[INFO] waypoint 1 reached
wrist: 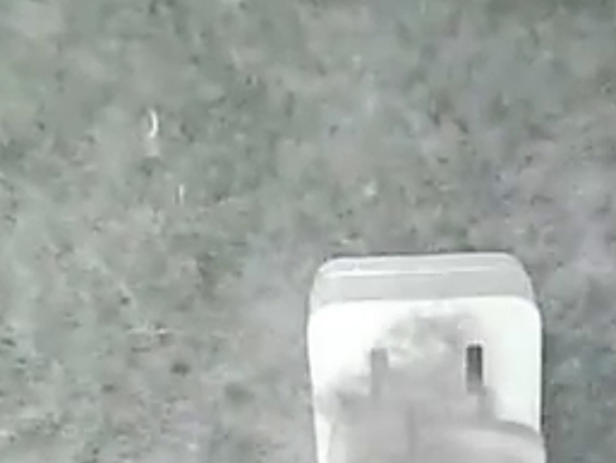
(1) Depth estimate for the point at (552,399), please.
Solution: 15.7 centimetres
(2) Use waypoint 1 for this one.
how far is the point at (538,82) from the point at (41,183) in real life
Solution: 6.6 centimetres
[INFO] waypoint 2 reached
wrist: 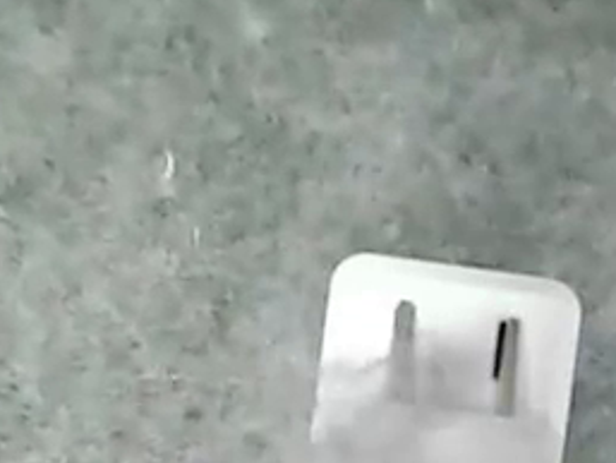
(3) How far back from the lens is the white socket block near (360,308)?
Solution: 14.0 centimetres
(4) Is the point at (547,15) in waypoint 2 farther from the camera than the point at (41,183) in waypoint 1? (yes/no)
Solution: no
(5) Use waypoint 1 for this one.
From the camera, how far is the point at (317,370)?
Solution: 13.8 centimetres
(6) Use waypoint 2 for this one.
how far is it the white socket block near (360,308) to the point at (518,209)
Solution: 2.4 centimetres
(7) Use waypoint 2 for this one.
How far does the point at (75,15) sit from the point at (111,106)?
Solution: 1.1 centimetres
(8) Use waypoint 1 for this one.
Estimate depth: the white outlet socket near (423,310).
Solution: 13.3 centimetres
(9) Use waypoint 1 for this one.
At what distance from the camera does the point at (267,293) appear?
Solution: 15.5 centimetres
